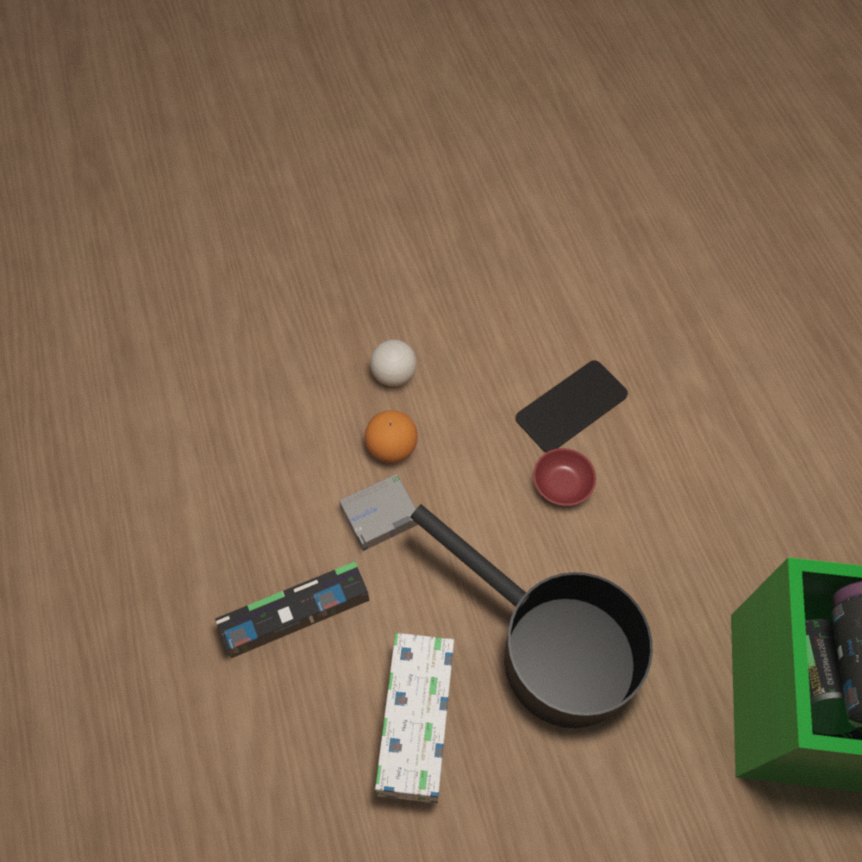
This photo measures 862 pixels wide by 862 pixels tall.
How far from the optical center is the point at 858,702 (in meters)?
0.97

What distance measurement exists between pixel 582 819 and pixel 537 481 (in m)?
0.43

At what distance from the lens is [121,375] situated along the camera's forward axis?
139.6cm

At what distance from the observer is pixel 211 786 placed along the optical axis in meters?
1.14

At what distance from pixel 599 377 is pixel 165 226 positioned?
72.4 centimetres

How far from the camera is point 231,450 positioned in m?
1.34

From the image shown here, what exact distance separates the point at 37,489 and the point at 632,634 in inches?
32.24

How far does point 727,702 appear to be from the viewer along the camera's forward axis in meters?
1.18

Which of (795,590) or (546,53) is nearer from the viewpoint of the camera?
(795,590)

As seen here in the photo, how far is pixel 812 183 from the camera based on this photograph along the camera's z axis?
5.143ft

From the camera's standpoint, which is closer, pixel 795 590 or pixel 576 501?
pixel 795 590

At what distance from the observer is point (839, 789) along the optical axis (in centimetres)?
113.5

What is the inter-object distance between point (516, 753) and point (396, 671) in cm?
18.0

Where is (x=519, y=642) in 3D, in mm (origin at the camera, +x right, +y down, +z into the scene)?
(112, 269, 1214)

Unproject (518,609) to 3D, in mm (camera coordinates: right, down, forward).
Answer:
(105, 214, 1150)

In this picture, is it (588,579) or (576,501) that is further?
(576,501)

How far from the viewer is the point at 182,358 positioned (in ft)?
4.62

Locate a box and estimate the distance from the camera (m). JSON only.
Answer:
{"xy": [292, 609], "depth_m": 1.197}

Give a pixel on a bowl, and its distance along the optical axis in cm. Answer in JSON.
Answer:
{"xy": [565, 477], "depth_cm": 131.9}
